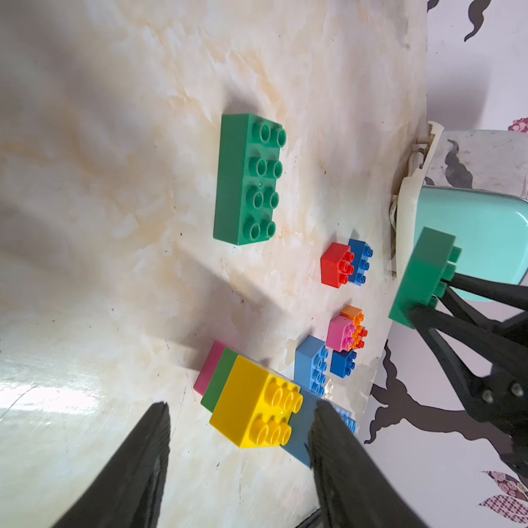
After turning the image a quarter turn counterclockwise, would the pink brick at pixel (341, 328) sit below or above the green brick at pixel (253, 138)? Answer: above
If the pink brick at pixel (341, 328) is handed over to where the yellow brick at pixel (258, 402) sits, which way does it travel in the image, left or right? Answer: left
Scanning this photo from bottom to top, which of the yellow brick at pixel (258, 402) or the green brick at pixel (253, 138) do you reach last? Answer: the green brick
